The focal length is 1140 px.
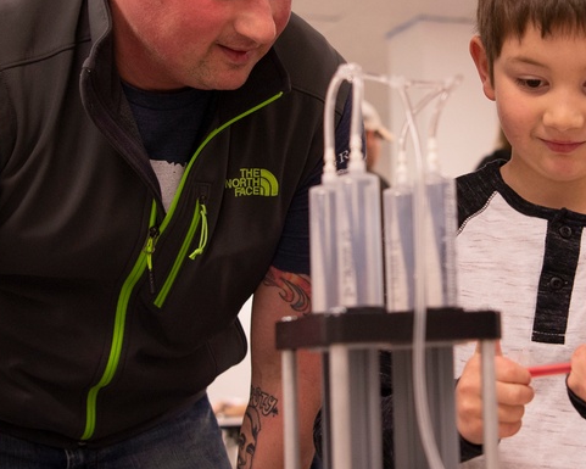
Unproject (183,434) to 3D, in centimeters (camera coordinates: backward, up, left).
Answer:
(-154, -27, 15)

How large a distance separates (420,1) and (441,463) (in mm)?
5106

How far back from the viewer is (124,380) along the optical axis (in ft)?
4.58

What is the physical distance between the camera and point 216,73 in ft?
3.98

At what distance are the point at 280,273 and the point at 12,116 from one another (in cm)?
39

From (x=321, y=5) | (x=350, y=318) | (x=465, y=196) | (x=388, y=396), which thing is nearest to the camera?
(x=350, y=318)

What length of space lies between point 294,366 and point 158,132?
656mm

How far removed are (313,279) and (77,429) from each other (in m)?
0.76

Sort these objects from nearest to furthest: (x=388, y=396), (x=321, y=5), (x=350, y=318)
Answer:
1. (x=350, y=318)
2. (x=388, y=396)
3. (x=321, y=5)

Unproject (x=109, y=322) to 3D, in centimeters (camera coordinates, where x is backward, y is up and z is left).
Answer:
(-136, -10, 22)

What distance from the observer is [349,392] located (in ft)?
2.32

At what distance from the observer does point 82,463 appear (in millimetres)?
1451

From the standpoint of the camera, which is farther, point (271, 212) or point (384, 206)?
point (271, 212)

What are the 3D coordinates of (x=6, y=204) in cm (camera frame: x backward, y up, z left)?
(-125, 3, 32)

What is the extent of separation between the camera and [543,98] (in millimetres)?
1057

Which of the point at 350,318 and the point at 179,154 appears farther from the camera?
the point at 179,154

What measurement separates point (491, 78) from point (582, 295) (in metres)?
0.24

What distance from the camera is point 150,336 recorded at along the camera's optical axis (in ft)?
4.55

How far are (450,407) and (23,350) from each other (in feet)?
2.47

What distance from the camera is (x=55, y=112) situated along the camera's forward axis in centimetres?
123

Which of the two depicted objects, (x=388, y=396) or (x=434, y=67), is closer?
(x=388, y=396)

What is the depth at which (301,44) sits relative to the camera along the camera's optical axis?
140cm

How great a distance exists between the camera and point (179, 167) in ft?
4.39
